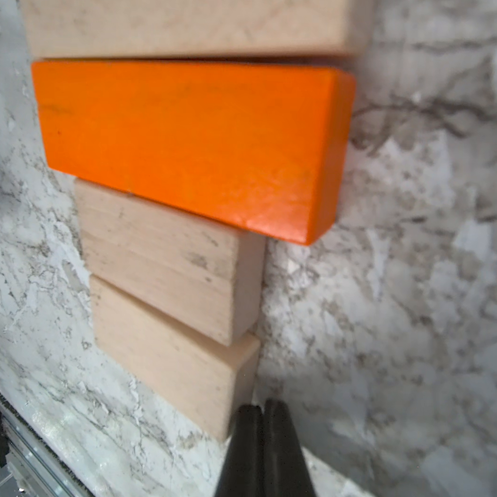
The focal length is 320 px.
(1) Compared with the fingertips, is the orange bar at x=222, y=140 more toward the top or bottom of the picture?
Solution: top
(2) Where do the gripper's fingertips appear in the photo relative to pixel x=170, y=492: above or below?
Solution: above
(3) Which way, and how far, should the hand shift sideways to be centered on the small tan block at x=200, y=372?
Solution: 1.5 centimeters left
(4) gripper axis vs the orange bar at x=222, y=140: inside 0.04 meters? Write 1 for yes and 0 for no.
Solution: 0
